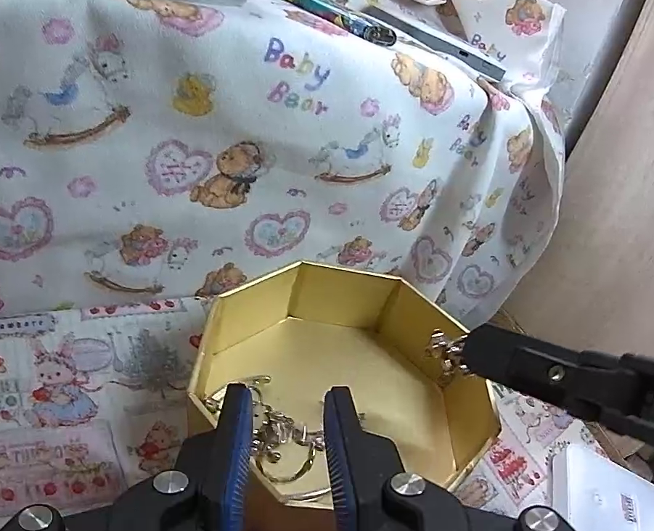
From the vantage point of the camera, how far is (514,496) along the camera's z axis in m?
0.210

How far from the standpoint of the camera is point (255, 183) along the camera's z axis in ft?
0.663

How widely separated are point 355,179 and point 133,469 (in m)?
0.168

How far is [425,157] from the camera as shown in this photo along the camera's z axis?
240mm

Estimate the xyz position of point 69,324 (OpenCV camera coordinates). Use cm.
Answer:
(-11.7, 2.6, 17.8)

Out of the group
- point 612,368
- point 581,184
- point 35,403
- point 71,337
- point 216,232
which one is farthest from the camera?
point 581,184

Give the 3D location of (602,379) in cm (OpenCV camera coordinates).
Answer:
(7.5, 2.9, 10.0)

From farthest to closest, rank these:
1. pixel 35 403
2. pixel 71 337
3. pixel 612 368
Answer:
1. pixel 71 337
2. pixel 35 403
3. pixel 612 368

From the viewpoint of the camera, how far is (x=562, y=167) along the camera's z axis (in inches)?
10.97

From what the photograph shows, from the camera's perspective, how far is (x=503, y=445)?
0.244 meters

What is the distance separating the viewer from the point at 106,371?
0.564ft

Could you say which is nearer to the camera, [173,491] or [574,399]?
[173,491]

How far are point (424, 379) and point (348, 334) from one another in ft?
0.154

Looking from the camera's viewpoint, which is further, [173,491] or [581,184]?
[581,184]

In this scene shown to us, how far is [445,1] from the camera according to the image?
312 mm

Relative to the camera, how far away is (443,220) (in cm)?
28.5

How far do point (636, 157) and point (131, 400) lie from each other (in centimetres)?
35.2

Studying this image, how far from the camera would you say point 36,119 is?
0.125 m

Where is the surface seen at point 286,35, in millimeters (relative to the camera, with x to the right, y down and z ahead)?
(-14, -89, 155)

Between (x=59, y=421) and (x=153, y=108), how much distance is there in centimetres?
12.7

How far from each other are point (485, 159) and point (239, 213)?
5.89 inches

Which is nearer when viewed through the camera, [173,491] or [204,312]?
[173,491]

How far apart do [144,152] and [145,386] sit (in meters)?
0.099
